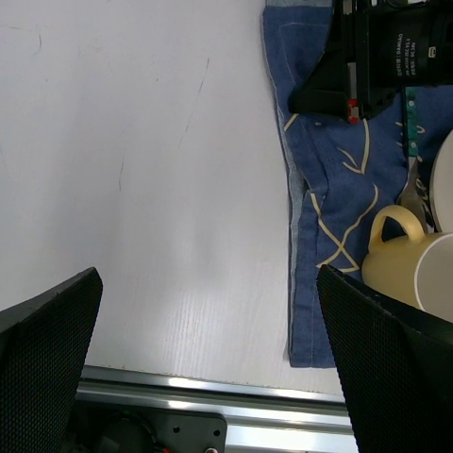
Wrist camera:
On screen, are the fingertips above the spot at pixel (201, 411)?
Yes.

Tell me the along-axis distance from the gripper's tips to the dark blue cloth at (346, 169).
20.4cm.

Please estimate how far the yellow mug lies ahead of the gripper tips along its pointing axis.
9.8cm.

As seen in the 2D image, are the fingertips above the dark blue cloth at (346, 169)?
No.

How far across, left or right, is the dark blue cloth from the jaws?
14.2cm to the right.

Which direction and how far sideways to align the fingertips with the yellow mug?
22.3cm to the right.

